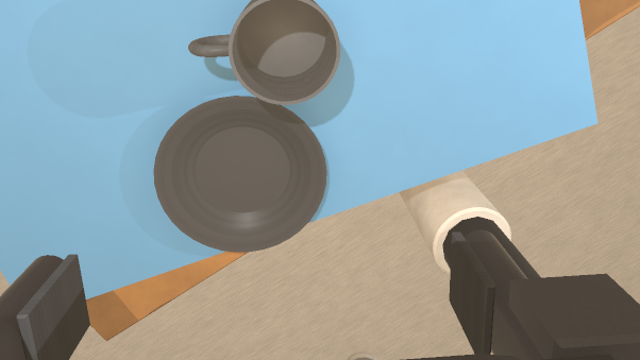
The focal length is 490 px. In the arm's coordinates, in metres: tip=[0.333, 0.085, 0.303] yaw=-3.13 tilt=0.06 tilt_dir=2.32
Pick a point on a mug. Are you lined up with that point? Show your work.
Mug: pixel (279, 47)
Going straight down, the gripper lands at: (274, 47)
Error right in the picture ≈ 0.004 m
Error up in the picture ≈ 0.000 m
Picture right, in the arm's axes = (cos(yaw), sin(yaw)) = (cos(-3.13), sin(-3.13)) = (-1.000, -0.012)
Picture up, in the arm's axes = (-sin(yaw), cos(yaw)) = (0.012, -1.000)
Move = error right * picture right + error up * picture up = 0.004 * (-1.000, -0.012) + 0.000 * (0.012, -1.000) = (-0.004, 0.000) m
Target = tip + move = (0.333, 0.085) + (-0.004, 0.000) = (0.329, 0.085) m
Distance to move = sqrt((-0.004)^2 + 0.000^2) = 0.004 m
Lined up (within 0.02 m)? 0.004 < 0.02, so yes
